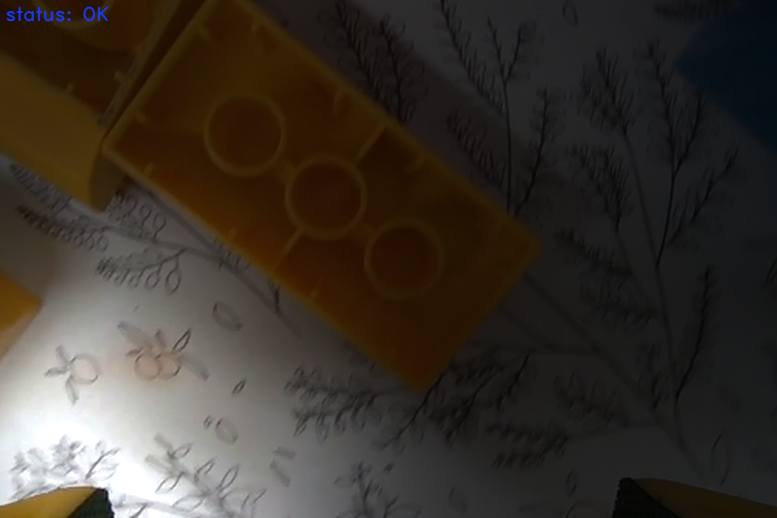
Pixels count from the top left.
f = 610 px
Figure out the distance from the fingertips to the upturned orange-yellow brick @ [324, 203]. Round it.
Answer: roughly 5 cm
